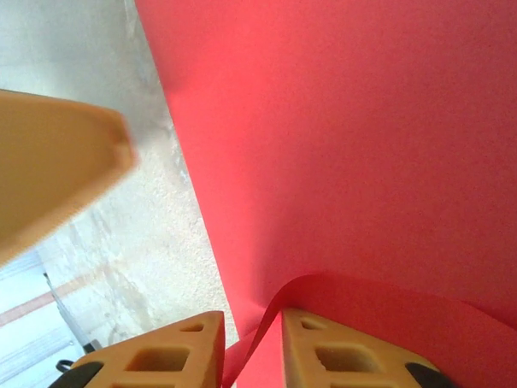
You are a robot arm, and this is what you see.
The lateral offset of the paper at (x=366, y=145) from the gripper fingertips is 1.9 cm to the right.
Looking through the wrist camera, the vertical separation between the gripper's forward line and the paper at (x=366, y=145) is 5.5 cm up.
